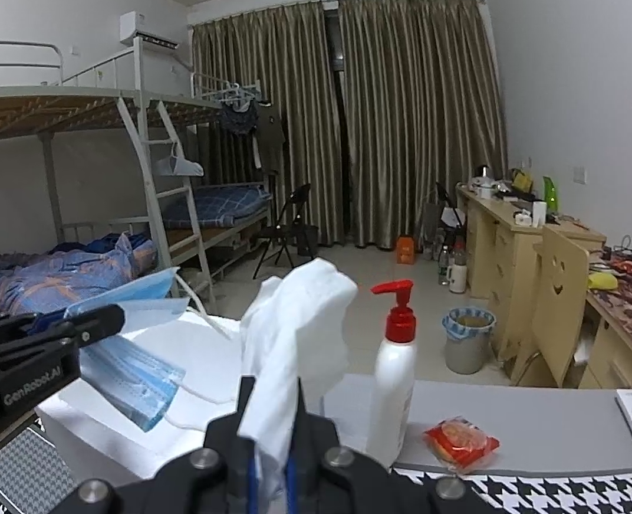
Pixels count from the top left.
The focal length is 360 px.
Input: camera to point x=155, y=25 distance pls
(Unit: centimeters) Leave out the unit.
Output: 293.7
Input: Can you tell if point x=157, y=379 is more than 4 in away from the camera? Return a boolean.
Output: True
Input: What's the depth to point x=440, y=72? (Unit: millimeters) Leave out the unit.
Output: 3102
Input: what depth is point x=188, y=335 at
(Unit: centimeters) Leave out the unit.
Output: 31.6
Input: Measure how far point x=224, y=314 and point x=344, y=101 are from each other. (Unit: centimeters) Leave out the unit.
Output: 247.2
